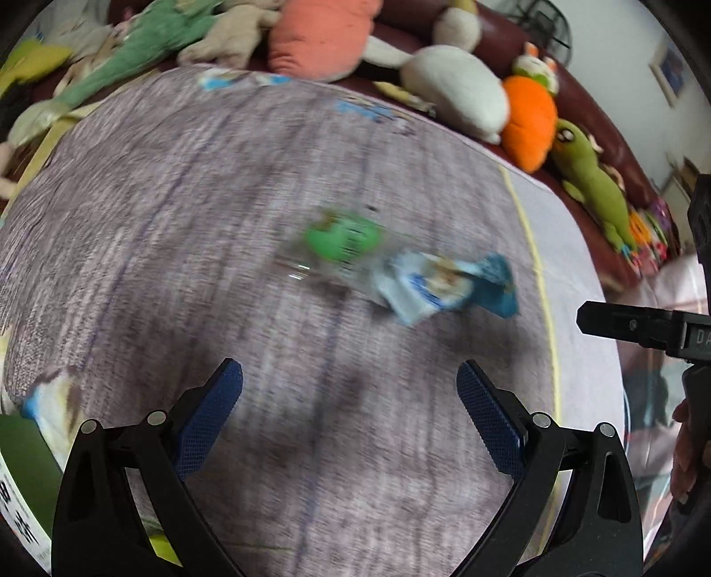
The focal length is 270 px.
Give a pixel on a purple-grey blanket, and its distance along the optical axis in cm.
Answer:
(177, 231), 17.7 cm

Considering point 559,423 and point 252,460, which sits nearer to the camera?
point 252,460

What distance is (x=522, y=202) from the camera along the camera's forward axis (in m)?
0.36

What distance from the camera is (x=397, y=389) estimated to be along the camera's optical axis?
170 millimetres

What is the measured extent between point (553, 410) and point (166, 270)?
0.37m

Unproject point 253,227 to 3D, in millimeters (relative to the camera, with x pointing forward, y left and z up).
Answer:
(194, 71, 46)

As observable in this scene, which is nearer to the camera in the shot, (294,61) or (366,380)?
(366,380)

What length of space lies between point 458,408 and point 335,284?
0.13 metres

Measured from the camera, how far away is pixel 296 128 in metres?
0.27

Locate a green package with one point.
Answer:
(26, 462)

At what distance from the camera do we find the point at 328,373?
0.16 metres

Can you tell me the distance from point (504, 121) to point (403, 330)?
60.6cm

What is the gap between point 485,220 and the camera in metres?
0.29

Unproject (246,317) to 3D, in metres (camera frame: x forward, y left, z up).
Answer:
(0.164, 0.064, -0.018)

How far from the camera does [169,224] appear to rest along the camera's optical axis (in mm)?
178

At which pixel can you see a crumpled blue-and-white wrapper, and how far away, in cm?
[444, 286], 17.7 cm

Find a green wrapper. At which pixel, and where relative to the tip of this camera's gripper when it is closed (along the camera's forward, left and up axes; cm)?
[342,237], offset (3.6, 0.3, 6.6)

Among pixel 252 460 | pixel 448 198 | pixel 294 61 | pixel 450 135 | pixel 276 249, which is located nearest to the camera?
pixel 252 460

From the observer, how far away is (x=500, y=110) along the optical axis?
448mm

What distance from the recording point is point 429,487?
135mm

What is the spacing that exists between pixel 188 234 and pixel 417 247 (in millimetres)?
191
